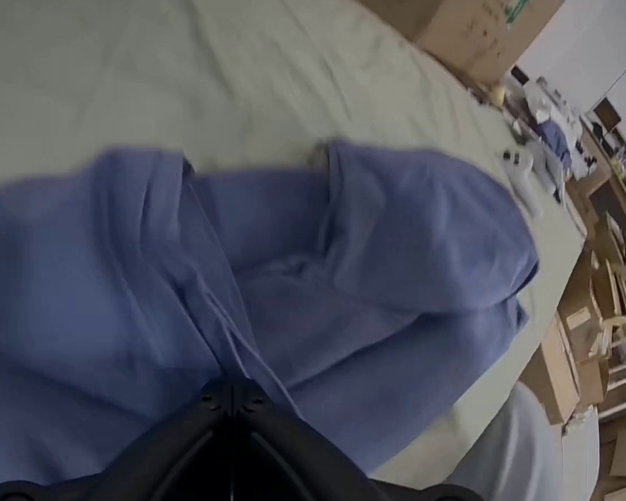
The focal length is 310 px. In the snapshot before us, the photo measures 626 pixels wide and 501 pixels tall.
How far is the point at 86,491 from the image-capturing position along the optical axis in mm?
39

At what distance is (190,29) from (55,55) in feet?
0.44

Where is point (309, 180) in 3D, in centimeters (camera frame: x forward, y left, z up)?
(18.2, 0.2, 4.1)

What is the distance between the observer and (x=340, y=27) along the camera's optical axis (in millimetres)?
432

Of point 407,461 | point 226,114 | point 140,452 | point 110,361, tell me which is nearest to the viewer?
point 140,452

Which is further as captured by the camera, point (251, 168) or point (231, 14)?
point (231, 14)

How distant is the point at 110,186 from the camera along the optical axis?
11.7 cm

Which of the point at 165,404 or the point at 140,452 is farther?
the point at 165,404

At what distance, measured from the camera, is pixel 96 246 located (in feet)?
0.35

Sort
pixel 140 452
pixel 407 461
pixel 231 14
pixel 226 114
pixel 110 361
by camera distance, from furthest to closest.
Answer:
1. pixel 231 14
2. pixel 226 114
3. pixel 407 461
4. pixel 110 361
5. pixel 140 452

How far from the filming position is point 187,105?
0.611ft

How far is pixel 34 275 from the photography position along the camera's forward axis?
0.09 meters

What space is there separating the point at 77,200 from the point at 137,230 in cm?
3.4

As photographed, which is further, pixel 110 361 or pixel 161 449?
pixel 110 361

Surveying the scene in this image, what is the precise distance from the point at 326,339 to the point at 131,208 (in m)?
0.11

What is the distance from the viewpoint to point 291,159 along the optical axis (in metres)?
0.20

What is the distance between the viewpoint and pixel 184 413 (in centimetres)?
7.6

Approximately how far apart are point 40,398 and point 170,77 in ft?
0.73

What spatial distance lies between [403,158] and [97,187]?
19.1 centimetres

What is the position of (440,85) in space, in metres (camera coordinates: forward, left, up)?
(0.525, -0.257, 0.303)

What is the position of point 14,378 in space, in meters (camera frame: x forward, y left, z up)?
(0.076, 0.111, -0.052)

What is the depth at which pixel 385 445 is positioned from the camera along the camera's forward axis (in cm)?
14.3

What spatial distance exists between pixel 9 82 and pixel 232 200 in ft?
0.62
